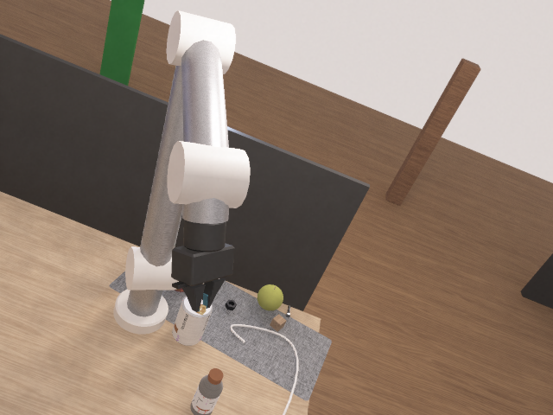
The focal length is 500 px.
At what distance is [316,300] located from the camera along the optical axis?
8.746ft

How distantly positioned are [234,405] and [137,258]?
393 millimetres

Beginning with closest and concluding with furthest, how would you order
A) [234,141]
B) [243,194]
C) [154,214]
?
[243,194]
[154,214]
[234,141]

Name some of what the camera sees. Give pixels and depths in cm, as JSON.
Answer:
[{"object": "can", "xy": [190, 324], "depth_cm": 117.0}, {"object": "bottle", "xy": [207, 392], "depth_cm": 103.4}]

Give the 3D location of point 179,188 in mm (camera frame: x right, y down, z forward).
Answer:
(-145, -29, 752)

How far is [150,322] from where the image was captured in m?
1.191

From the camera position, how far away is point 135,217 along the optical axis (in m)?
1.784

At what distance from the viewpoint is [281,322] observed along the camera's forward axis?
1.347m

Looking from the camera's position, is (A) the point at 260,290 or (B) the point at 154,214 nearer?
(B) the point at 154,214

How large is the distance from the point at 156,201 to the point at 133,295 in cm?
25.9

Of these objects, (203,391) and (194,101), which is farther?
(203,391)

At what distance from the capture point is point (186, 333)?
118.7 centimetres

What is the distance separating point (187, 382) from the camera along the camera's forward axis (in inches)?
44.71

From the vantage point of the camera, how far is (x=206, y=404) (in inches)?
41.38

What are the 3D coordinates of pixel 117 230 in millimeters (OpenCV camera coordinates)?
(-578, 83, 1828)

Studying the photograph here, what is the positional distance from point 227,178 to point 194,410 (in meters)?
0.574

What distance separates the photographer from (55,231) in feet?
4.498

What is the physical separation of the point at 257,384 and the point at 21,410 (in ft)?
1.649
